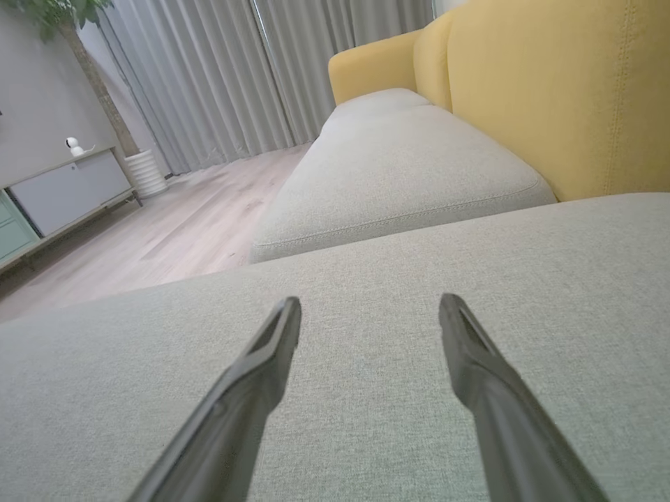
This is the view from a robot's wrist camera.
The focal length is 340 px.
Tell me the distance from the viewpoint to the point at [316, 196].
roughly 690 millimeters

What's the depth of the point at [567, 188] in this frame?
roughly 547 millimeters

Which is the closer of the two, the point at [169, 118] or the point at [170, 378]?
the point at [170, 378]

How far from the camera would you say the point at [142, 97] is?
roughly 3595 millimeters

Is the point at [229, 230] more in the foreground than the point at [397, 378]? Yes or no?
no

